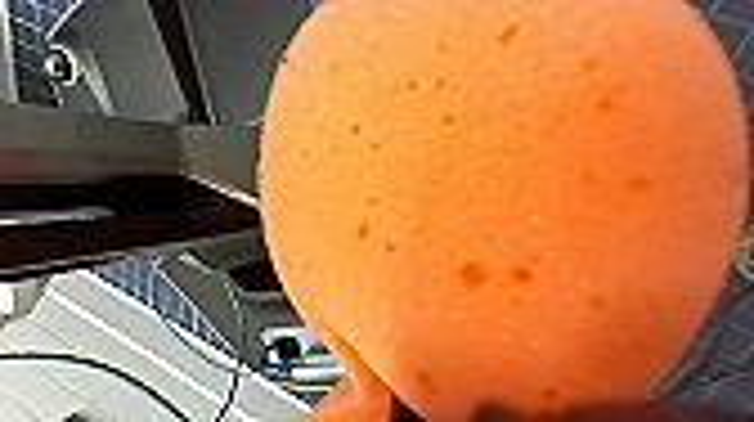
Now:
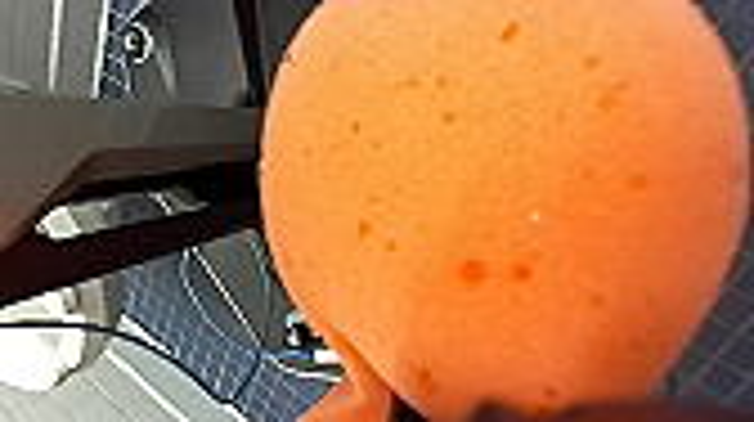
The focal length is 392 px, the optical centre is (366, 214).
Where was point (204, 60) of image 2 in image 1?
[137, 82]
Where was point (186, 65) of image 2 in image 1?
[119, 88]
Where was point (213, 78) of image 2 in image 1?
[150, 102]
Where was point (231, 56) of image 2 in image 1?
[164, 77]
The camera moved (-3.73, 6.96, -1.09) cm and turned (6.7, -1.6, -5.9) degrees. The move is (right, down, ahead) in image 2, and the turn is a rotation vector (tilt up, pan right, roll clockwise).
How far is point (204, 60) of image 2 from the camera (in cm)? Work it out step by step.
Match in image 1: (137, 82)
Lens distortion: small
With the camera's turn undone = (137, 82) rotated by (-6.7, 1.6, 5.9) degrees = (171, 112)
Shift in y = 112 − 60 = 52 px
Pixels from centre = 112 − 214 = -102 px
Depth = (focal length × move down − pixels from centre × move ahead) / shift = (392 × 6.96 − (-102) × (-1.09)) / 52 = (2728.32 − 111.18) / 52 = 2617.14 / 52 = 50.3 cm
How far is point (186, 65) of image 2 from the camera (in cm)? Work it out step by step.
Match in image 1: (119, 88)
Lens distortion: small
With the camera's turn undone = (119, 88) rotated by (-6.7, 1.6, 5.9) degrees = (153, 116)
Shift in y = 116 − 65 = 51 px
Pixels from centre = 116 − 214 = -98 px
Depth = (focal length × move down − pixels from centre × move ahead) / shift = (392 × 6.96 − (-98) × (-1.09)) / 51 = (2728.32 − 106.82) / 51 = 2621.5 / 51 = 51.4 cm
